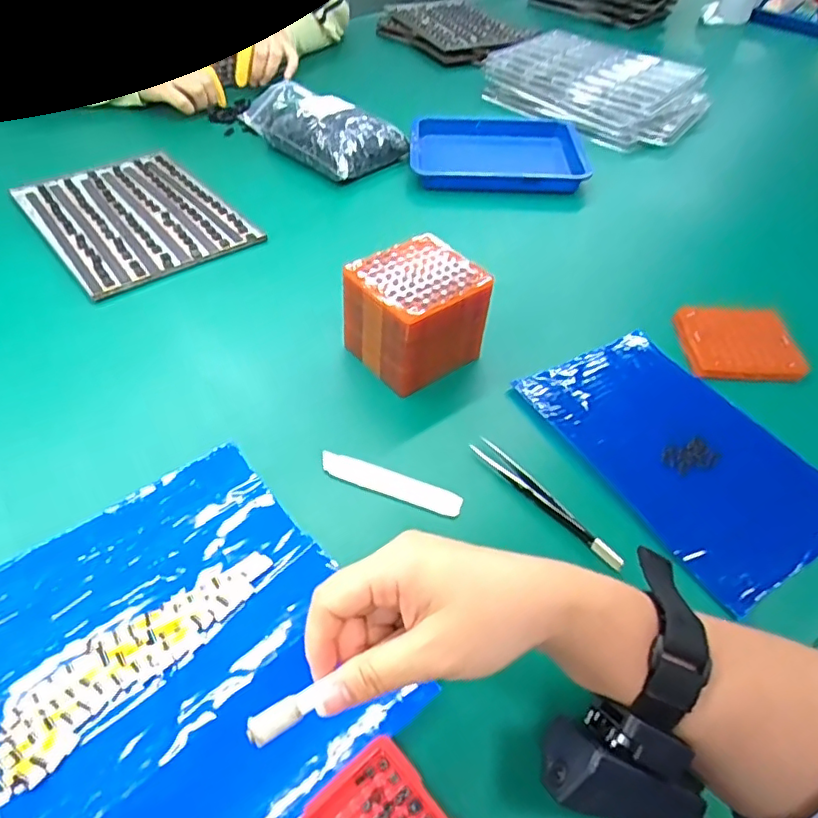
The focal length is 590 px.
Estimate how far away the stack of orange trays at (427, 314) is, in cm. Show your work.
Endpoints: (418, 235), (418, 390)
Real span: about 12.7 cm
Apparent span = 390 - 235 = 155 px
Distance from the camera = focal length * real span / apparent span = 590 * 12.7 / 155 = 48.3 cm
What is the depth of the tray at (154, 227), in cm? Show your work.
Endpoints: (10, 193), (265, 240)
Real span: about 28.0 cm
Apparent span = sqrt((265 - 10)^2 + (240 - 193)^2) = 259 px
Distance from the camera = focal length * real span / apparent span = 590 * 28.0 / 259 = 63.8 cm
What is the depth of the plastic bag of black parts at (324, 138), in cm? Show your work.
Endpoints: (257, 97), (389, 166)
Real span: about 18.7 cm
Apparent span = sqrt((389 - 257)^2 + (166 - 97)^2) = 149 px
Distance from the camera = focal length * real span / apparent span = 590 * 18.7 / 149 = 74.0 cm
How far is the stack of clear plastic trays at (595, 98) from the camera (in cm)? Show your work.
Endpoints: (484, 61), (700, 118)
Real span: about 33.3 cm
Apparent span = sqrt((700 - 484)^2 + (118 - 61)^2) = 223 px
Distance from the camera = focal length * real span / apparent span = 590 * 33.3 / 223 = 88.1 cm
